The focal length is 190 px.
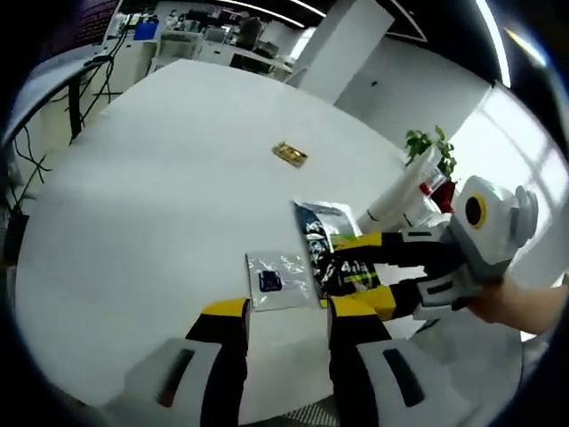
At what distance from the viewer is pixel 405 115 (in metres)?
2.152

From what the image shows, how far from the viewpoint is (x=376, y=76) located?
2419 millimetres

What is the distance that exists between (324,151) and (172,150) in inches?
13.52

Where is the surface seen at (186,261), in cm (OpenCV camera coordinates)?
(-9.5, 4.5, 15.3)

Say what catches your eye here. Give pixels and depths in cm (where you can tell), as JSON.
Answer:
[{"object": "clear packet", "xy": [280, 280]}, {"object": "white desk", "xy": [160, 178], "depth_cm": 19.1}, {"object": "small gold packet", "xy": [290, 154], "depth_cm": 35.4}]

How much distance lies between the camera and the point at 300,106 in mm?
654

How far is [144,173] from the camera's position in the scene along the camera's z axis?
0.594ft

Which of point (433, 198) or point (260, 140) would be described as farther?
point (433, 198)

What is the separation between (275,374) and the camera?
0.121 meters

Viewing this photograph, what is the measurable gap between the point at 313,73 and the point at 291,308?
295.4 cm

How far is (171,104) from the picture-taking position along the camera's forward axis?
0.298 metres

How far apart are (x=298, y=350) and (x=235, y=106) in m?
0.496

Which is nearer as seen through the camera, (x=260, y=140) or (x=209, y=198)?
(x=209, y=198)

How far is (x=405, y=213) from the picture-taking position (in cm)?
24.0

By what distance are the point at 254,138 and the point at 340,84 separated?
2.929m

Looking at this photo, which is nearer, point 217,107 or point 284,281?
point 284,281

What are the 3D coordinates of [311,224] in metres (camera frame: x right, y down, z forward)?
(0.032, 0.015, 0.256)

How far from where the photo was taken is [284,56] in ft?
11.954
